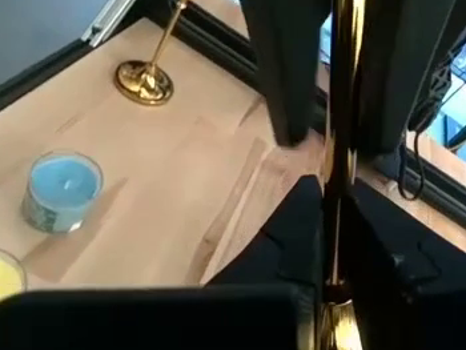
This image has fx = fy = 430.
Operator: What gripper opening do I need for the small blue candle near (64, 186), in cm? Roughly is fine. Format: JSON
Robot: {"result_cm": 5}
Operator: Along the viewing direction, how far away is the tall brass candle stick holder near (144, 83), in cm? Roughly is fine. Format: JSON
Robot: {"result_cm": 49}
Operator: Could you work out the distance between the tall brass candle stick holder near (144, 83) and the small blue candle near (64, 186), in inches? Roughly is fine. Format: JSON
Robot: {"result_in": 7}
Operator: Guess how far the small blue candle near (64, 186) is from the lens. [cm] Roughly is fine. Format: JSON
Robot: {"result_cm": 33}
